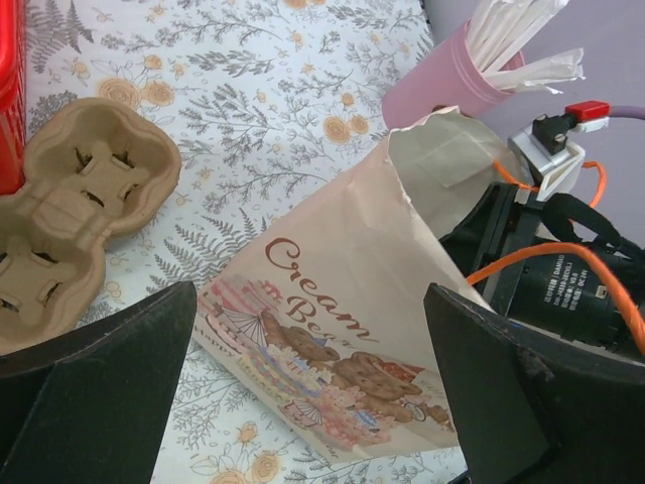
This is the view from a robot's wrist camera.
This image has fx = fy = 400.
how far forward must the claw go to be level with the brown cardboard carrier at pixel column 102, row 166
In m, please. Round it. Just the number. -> 0.20
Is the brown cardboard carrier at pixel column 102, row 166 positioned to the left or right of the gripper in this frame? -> left
